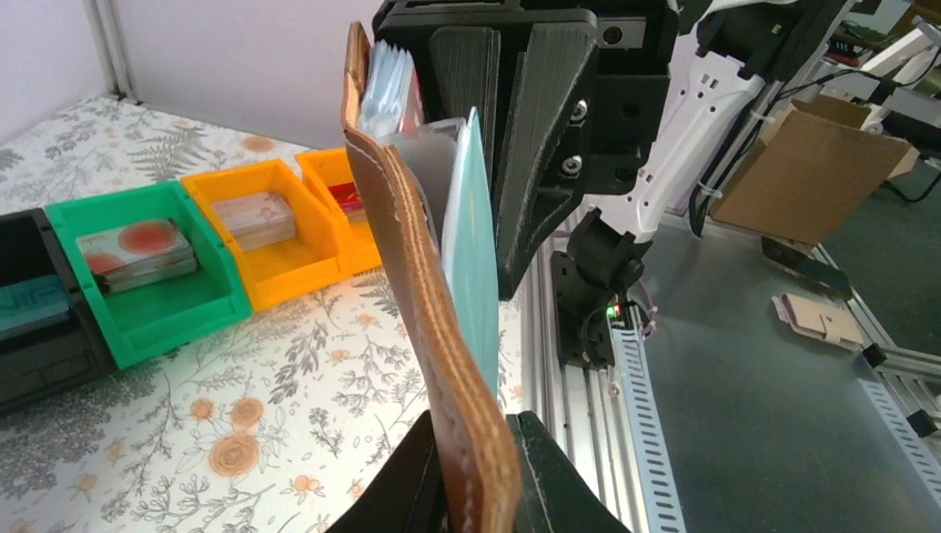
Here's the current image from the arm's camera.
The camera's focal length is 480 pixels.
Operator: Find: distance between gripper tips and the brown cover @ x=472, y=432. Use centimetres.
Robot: 2.9cm
